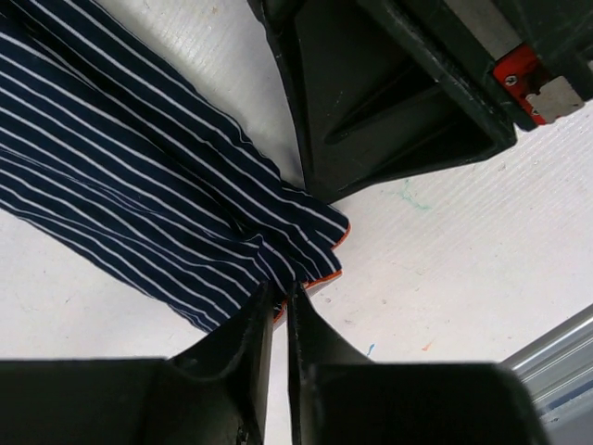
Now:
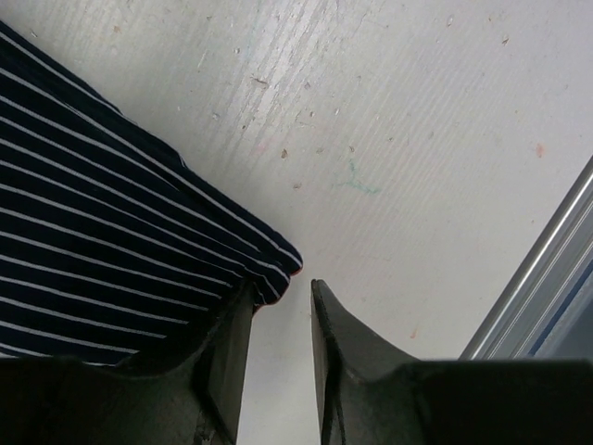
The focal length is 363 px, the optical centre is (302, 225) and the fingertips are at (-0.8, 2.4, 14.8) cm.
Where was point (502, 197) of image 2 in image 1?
[567, 247]
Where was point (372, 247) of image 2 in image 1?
[406, 258]
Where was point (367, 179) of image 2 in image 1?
[419, 194]
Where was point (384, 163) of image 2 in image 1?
[442, 183]
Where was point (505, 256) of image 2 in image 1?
[551, 306]
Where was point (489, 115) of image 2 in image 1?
[579, 161]
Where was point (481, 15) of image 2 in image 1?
out of view
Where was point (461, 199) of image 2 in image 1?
[517, 238]
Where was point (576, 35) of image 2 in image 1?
out of view
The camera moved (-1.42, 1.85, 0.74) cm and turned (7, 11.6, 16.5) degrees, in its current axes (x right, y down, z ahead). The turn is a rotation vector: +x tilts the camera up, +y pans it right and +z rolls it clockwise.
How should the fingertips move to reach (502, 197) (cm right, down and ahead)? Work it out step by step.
In image 1: (567, 247)
Lens distortion: small
With the camera's turn undone = (567, 247) rotated by (-7, -11.6, -16.5) degrees = (471, 228)
Parallax in x = 471 - 502 = -31 px
Pixels from centre = 471 - 302 = 169 px
Depth = (focal length · move right - pixels from centre · move ahead) / parallax = (363 · (-1.42) - 169 · 0.74) / (-31) = (-515.46 - 125.06) / (-31) = -640.52 / (-31) = 20.7 cm
Right of the camera ≈ 11.6 cm
Down from the camera ≈ -1.6 cm
Offset = (right, down, depth) - fingertips = (11.6, -1.6, 20.7) - (-0.8, 2.4, 14.8) = (12.4, -4.0, 5.9) cm
Between the fingers? no
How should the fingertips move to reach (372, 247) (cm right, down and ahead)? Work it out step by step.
In image 1: (406, 258)
Lens distortion: small
With the camera's turn undone = (406, 258) rotated by (-7, -11.6, -16.5) degrees = (343, 281)
Parallax in y = 281 - 247 = 34 px
Pixels from centre = 281 - 225 = 56 px
Depth = (focal length · move down - pixels from centre · move ahead) / parallax = (363 · 1.85 - 56 · 0.74) / 34 = (671.55 - 41.44) / 34 = 630.11 / 34 = 18.5 cm
Right of the camera = (x - centre x) · depth / focal length = (372 - 302) · 18.5 / 363 = 3.6 cm
Down from the camera = (y - centre y) · depth / focal length = (247 - 225) · 18.5 / 363 = 1.1 cm
Offset = (right, down, depth) - fingertips = (3.6, 1.1, 18.5) - (-0.8, 2.4, 14.8) = (4.4, -1.3, 3.7) cm
Between the fingers? no
